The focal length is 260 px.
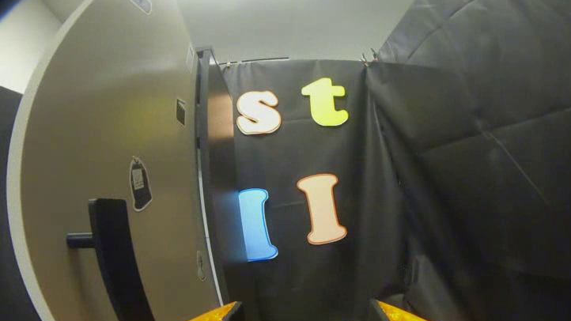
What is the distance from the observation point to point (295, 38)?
3.873 feet

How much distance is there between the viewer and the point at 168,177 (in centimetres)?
27.3

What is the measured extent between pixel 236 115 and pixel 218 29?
2.054ft

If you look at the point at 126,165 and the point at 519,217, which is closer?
the point at 126,165

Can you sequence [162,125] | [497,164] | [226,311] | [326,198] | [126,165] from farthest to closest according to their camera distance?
[326,198], [497,164], [162,125], [126,165], [226,311]

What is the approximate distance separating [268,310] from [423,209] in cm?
71.5

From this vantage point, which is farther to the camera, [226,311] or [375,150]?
[375,150]

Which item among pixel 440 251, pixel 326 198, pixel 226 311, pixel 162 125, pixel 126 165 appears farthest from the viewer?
pixel 326 198

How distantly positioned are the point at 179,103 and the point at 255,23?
1125 millimetres

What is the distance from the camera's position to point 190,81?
0.394m

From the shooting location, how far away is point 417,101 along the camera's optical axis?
732 mm

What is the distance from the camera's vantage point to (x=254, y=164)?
98.4 cm

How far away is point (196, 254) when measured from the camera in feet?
1.002

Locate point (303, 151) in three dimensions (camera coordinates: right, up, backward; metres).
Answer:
(0.071, 0.042, -1.013)

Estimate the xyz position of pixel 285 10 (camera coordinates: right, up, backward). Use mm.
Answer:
(-23, 965, -1194)

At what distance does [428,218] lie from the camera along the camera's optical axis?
71.3 centimetres

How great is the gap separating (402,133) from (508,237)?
551 millimetres

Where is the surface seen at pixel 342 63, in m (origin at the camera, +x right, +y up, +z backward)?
(0.272, 0.562, -1.170)

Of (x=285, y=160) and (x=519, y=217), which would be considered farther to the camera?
(x=285, y=160)

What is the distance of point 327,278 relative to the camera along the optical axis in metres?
0.862

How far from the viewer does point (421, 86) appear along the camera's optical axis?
699 mm

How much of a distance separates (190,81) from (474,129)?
0.621 meters

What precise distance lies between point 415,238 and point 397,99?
597 millimetres
